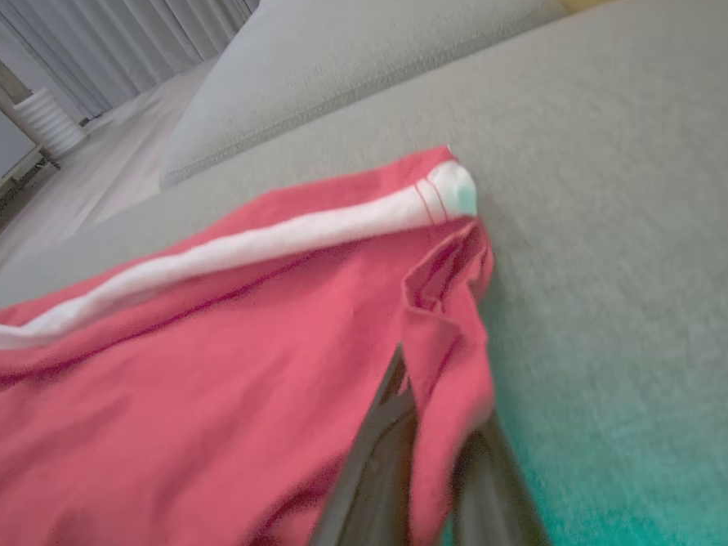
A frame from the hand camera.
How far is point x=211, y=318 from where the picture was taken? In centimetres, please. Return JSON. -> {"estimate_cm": 15.6}
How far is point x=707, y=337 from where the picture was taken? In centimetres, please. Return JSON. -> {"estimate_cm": 8.7}
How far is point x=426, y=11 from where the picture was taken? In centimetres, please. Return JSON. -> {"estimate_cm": 48.9}
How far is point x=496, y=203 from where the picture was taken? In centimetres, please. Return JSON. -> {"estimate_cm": 15.0}
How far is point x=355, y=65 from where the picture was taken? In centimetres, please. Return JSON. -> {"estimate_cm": 48.5}
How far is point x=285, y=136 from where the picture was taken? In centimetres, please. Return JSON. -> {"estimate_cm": 30.7}
